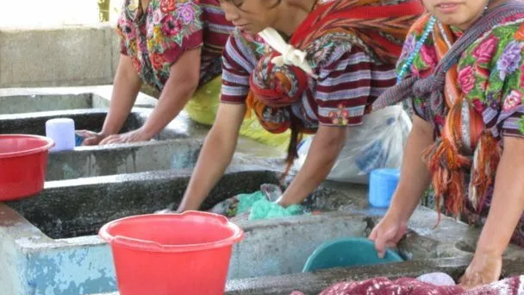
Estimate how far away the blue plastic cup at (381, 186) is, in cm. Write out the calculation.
Endpoints: (383, 168), (383, 208)
Real span ≈ 15.9 cm
Span in pixels = 208 − 168 = 40 px
Focal length ≈ 950 px
Distance = focal length × real span ÷ span in pixels = 950 × 15.9 ÷ 40 = 377.6 cm
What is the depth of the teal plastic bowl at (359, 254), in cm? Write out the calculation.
Endpoints: (302, 269), (403, 257)
Real span ≈ 35.2 cm
Span in pixels = √((403 − 302)² + (269 − 257)²) = 102 px
Distance = focal length × real span ÷ span in pixels = 950 × 35.2 ÷ 102 = 327.8 cm
